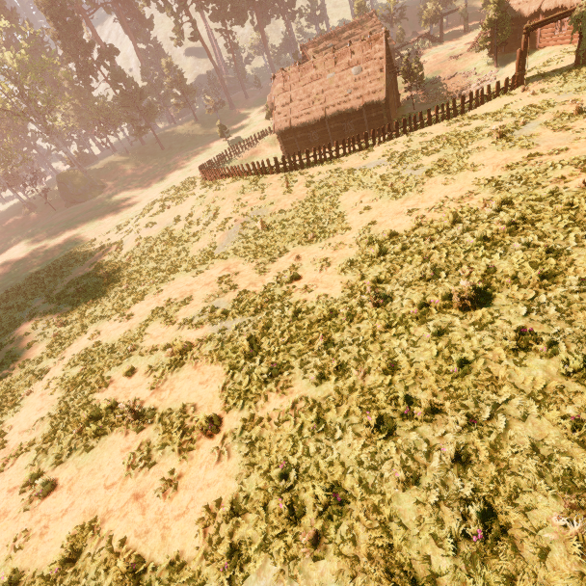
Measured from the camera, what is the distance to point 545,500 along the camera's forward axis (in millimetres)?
4379

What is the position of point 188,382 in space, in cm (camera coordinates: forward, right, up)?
(1095, -371, -316)

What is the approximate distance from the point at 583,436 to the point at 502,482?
1418 mm

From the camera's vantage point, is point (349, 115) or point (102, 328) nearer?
point (102, 328)

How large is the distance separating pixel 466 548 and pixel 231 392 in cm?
664

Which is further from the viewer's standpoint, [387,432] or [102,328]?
[102,328]

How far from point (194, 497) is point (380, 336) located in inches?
247

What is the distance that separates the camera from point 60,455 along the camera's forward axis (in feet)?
34.5

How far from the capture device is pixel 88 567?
7.04 meters

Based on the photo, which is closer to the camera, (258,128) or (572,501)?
(572,501)

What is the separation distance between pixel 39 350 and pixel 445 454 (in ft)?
69.9

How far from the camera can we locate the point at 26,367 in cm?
1671

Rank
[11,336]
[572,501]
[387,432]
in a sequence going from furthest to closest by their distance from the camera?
[11,336], [387,432], [572,501]

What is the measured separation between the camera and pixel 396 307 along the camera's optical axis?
978cm

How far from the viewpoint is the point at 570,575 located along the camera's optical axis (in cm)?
372

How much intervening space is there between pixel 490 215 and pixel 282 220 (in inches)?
469

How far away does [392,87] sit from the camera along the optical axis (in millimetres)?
33388

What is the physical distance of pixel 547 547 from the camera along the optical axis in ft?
13.0

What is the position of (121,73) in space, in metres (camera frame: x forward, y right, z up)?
(51.03, -28.61, 36.67)

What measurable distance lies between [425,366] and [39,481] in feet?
38.6

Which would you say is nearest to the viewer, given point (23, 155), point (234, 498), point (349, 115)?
point (234, 498)

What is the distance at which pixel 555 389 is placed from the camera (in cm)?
550

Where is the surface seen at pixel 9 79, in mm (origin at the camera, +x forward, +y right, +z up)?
(44345, -41334, 31092)
